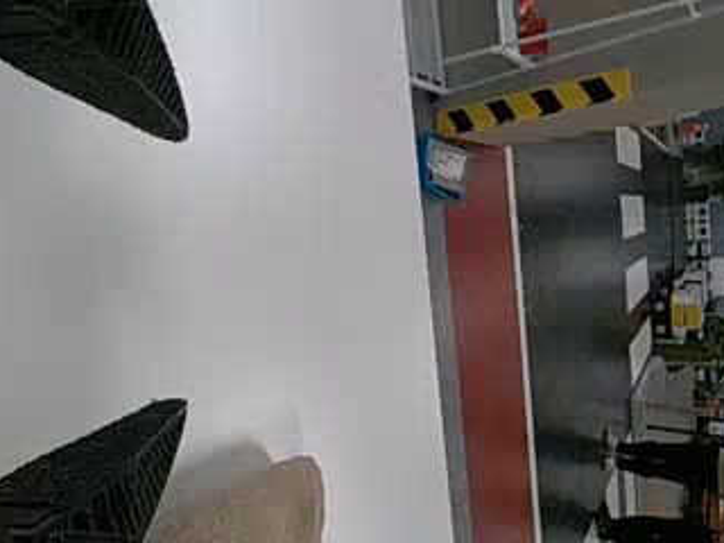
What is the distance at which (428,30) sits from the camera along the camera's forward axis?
2021 millimetres

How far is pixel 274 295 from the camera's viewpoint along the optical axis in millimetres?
356

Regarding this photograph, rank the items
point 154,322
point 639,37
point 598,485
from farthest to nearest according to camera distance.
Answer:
point 598,485 → point 639,37 → point 154,322

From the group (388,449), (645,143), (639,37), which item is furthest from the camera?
(645,143)

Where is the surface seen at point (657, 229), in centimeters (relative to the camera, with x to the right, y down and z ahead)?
(525.6, -74.5, 843.0)

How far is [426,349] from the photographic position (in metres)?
0.512

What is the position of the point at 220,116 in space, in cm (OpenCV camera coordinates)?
(-9.2, -10.2, 32.5)

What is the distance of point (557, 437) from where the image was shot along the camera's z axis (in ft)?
11.512

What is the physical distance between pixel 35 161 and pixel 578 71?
1960 millimetres

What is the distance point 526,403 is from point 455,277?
1.189 metres

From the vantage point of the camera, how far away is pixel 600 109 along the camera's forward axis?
1.939 meters

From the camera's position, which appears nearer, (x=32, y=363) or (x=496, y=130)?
(x=32, y=363)

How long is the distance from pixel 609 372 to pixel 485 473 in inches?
125.93

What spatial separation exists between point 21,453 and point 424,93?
6.943 ft

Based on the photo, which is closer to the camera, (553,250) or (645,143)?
(553,250)

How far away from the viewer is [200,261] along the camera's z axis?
0.310 m

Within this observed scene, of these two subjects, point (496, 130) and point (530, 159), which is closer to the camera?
point (496, 130)

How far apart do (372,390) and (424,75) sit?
1792mm

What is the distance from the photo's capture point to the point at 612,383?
5.130m

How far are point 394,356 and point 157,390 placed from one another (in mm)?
235

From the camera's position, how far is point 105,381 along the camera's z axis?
0.263 m

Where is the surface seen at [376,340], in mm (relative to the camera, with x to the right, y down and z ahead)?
(14, 63, 447)

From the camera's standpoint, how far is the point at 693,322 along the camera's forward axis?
23.876 feet
